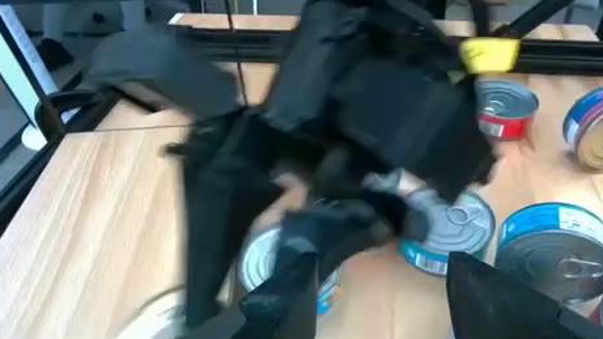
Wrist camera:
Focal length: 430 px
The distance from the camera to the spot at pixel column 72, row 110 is 0.570 m.
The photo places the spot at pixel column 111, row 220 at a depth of 0.379 m.
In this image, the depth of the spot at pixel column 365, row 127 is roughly 0.172 m.
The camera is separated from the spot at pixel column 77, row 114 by 0.558 m.
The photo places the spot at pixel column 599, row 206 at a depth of 0.397 m.
